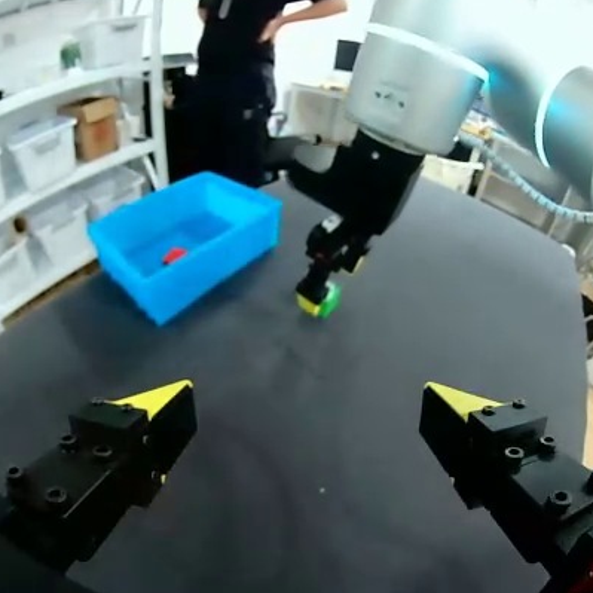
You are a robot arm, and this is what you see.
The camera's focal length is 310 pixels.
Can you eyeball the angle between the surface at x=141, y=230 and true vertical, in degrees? 6
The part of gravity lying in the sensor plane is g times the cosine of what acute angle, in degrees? 45
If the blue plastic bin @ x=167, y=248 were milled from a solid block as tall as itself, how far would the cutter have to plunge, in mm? 68
